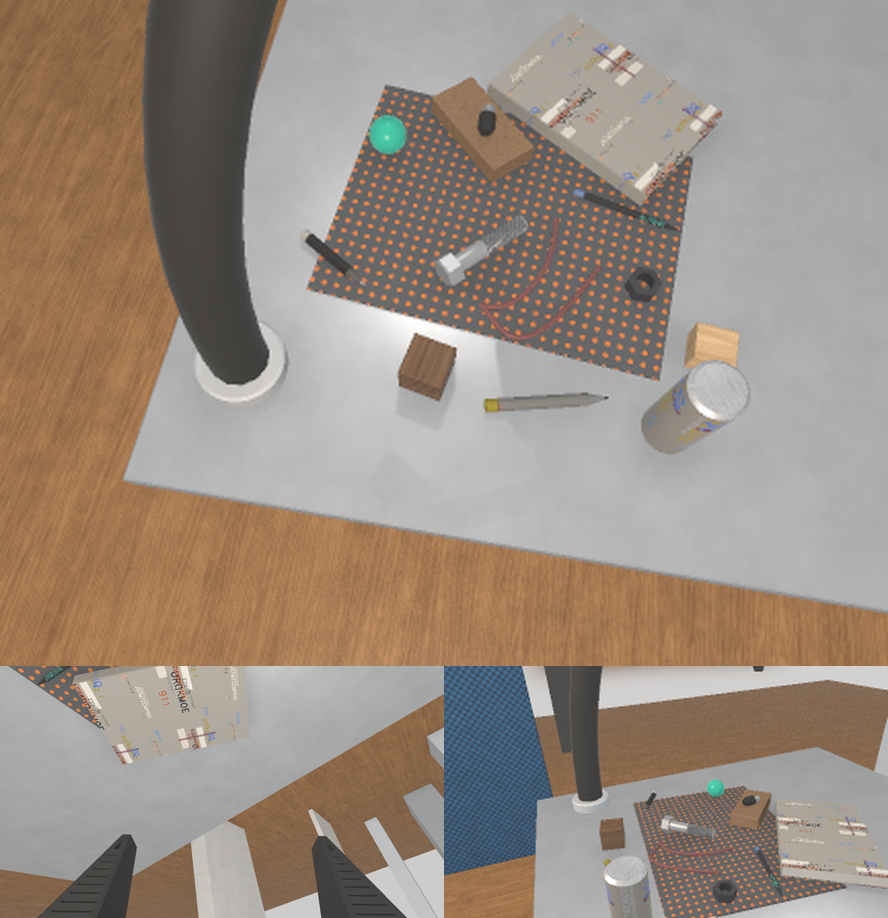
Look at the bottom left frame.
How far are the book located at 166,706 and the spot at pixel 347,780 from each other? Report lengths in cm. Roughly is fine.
179
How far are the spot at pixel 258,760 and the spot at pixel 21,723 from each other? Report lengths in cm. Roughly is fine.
42
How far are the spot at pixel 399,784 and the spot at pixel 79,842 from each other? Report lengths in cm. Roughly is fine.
222
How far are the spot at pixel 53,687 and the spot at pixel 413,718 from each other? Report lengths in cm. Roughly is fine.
178
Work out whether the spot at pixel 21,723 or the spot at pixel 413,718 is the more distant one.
spot at pixel 413,718
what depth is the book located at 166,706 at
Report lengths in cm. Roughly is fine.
41
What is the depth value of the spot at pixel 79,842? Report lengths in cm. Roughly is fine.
71
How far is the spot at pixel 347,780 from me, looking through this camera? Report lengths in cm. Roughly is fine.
191
